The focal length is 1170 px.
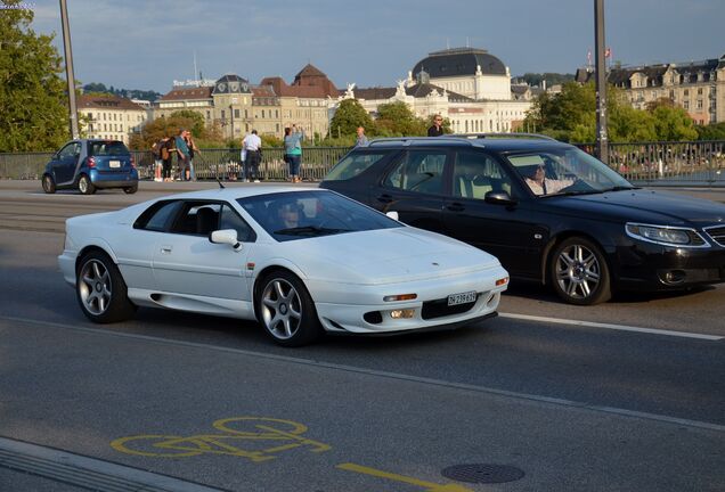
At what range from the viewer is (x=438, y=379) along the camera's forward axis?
771 centimetres

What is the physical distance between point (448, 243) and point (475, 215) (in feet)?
7.07

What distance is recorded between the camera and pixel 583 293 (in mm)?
10750

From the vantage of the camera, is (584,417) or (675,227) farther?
(675,227)

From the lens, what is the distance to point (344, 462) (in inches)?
226

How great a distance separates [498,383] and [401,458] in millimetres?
1893

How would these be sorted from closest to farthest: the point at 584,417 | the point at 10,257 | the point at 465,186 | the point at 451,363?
the point at 584,417
the point at 451,363
the point at 465,186
the point at 10,257

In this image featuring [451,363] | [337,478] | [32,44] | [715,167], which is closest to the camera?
[337,478]

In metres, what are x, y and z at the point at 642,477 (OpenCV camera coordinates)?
(1.27, 1.05, 5.31)

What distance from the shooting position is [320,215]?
32.2ft

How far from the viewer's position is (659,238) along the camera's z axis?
10352 mm

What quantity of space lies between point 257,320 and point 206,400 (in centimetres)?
206

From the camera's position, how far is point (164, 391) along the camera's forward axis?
25.0 ft

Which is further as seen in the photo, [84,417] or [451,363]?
[451,363]

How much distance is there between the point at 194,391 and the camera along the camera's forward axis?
757 cm

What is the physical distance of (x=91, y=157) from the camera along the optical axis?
113 feet

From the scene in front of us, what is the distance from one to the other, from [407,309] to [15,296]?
5.75 metres

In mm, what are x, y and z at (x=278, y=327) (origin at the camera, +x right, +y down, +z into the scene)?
(-652, 634, 9094)

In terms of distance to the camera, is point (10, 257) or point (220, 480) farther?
point (10, 257)

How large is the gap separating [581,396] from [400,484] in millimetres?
2069

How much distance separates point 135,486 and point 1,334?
5235 millimetres

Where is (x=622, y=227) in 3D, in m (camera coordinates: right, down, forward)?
(2.33, -0.17, 10.47)

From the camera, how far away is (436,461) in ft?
18.7
